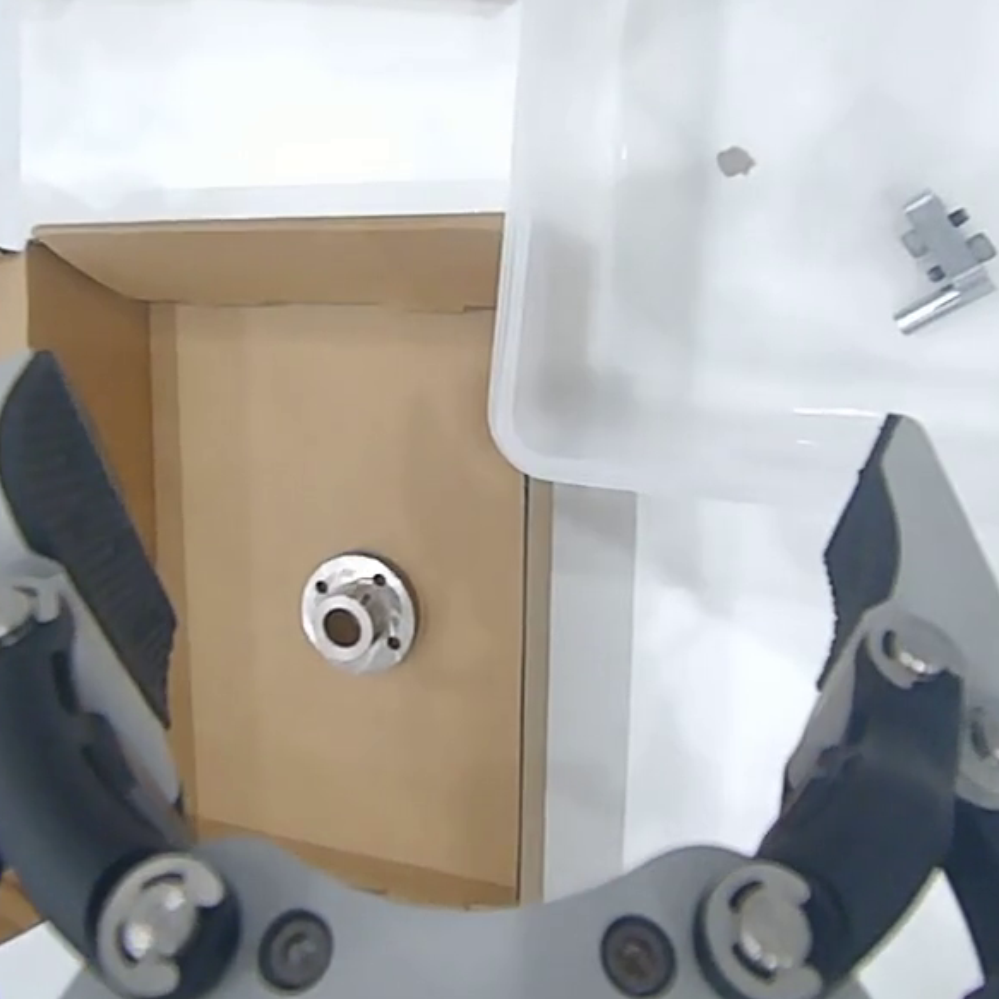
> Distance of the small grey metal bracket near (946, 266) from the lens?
Estimated at 287 mm.
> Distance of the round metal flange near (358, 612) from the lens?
It's 357 mm away.
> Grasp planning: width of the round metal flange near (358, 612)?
Best guess: 54 mm.
